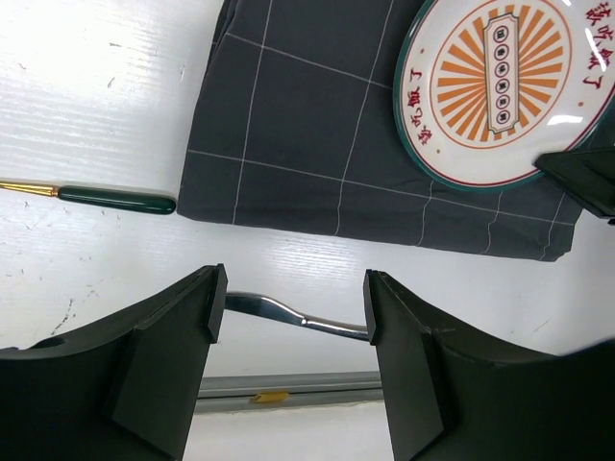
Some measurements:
i need the depth for the surface at (176, 40)
No need to be exact. Write numbers in words.
Twenty-seven centimetres

How much more depth does the surface at (282, 170) have than the surface at (212, 33)? No need to be exact. Write numbers in words.
Five centimetres

Distance of the surface at (307, 15) from the lens? No need to be exact. Write numbers in words.
Twenty-nine centimetres

what depth is the surface at (18, 107) at
No need to be exact. Write numbers in words.
Twenty-six centimetres

What distance is the surface at (407, 200) from the camera at? No need to be exact. Write numbers in words.
Thirty-eight centimetres

